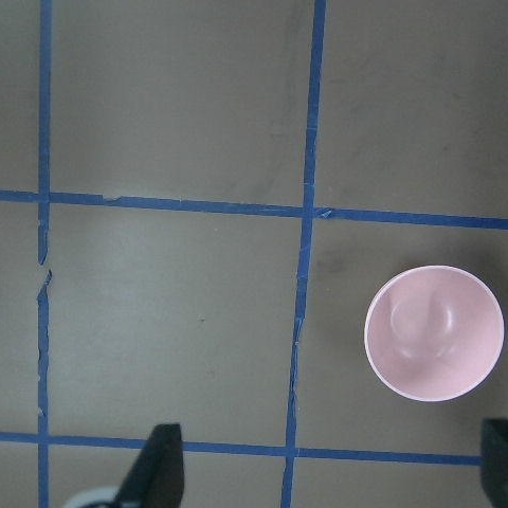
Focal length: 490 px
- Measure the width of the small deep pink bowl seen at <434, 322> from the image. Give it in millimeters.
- 116 millimeters
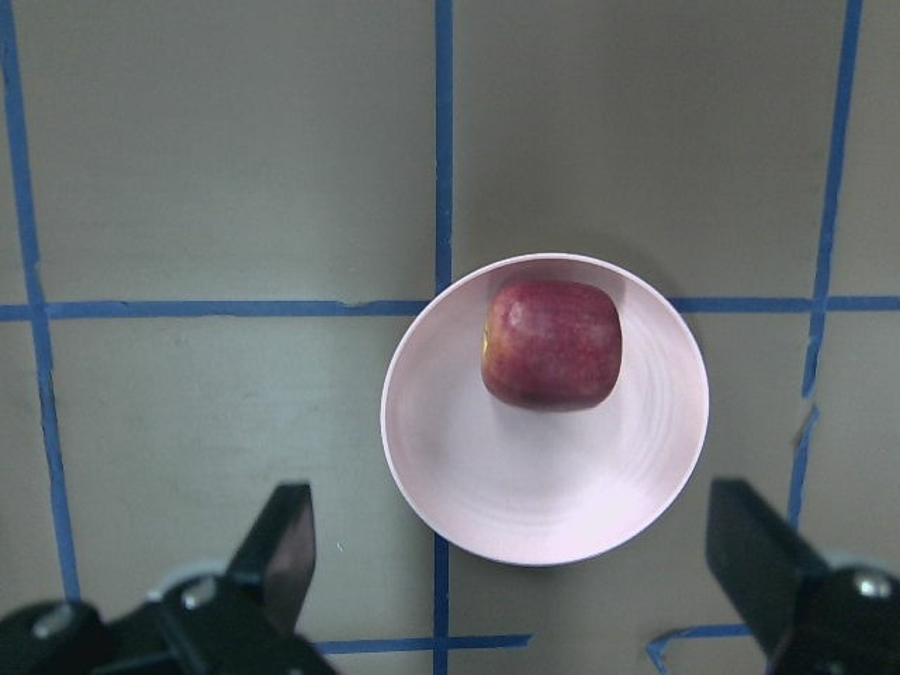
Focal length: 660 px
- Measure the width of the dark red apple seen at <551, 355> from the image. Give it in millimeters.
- 70 millimeters
